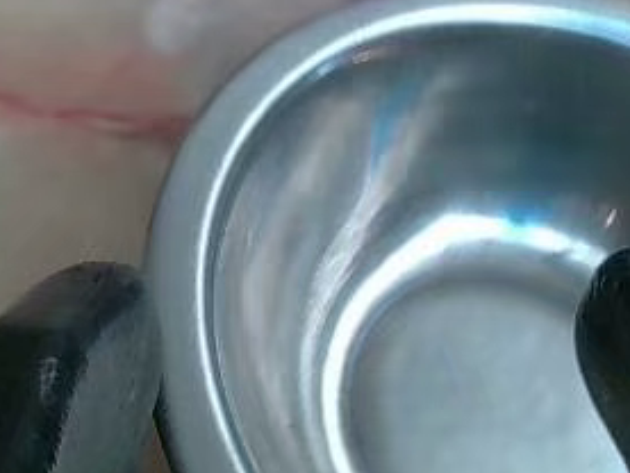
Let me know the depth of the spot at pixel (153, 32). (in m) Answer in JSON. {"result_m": 0.181}
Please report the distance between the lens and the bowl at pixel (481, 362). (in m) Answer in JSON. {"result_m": 0.157}
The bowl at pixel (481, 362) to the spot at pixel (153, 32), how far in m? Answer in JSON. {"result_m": 0.089}
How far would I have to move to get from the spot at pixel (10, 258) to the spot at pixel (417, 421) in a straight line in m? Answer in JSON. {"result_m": 0.070}
